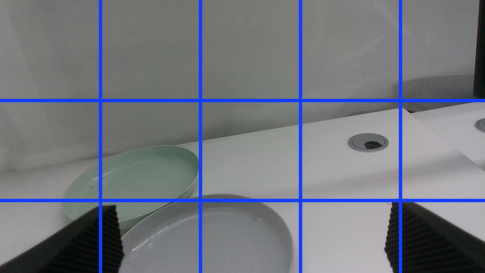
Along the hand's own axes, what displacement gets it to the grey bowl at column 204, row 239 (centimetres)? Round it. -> 5 centimeters left / 16 centimeters down / 21 centimeters forward
